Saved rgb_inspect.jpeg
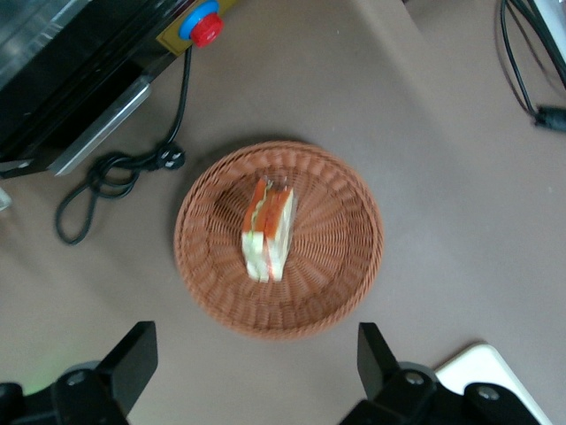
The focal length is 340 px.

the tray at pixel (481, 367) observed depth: 61 centimetres
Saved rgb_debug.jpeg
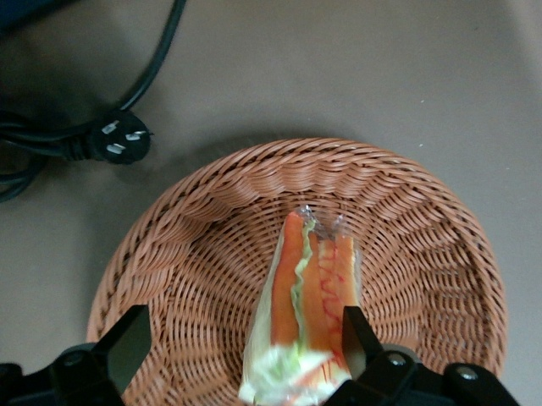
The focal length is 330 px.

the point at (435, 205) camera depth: 23 centimetres
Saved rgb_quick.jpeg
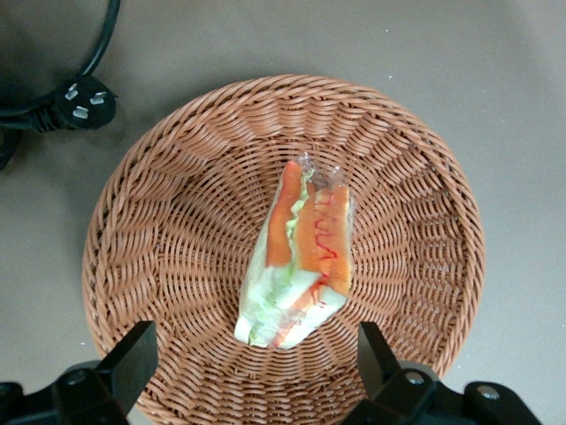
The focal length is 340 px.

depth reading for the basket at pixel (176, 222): 27 centimetres
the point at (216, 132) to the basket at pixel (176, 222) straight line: 8 centimetres
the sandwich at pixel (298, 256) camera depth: 17 centimetres
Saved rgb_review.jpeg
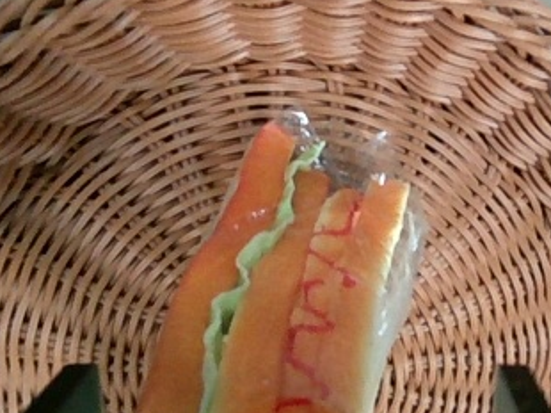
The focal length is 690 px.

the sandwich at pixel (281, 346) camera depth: 15 centimetres
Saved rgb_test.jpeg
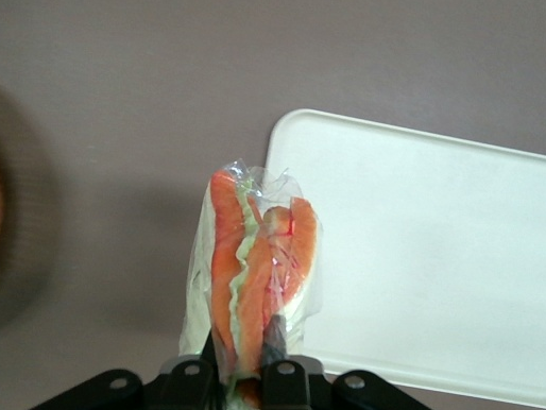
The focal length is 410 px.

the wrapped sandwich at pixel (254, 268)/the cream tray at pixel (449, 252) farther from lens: the cream tray
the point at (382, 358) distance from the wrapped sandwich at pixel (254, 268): 35 centimetres
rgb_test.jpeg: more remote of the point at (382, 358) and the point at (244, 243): the point at (382, 358)
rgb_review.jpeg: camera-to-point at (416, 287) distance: 24 centimetres
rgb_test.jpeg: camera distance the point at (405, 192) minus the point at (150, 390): 30 centimetres
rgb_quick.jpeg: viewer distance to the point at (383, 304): 30 centimetres
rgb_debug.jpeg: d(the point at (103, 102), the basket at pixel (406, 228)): 25 centimetres
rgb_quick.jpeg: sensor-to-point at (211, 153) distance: 26 centimetres
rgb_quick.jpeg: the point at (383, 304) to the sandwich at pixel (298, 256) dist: 16 centimetres
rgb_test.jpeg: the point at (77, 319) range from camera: 44 centimetres
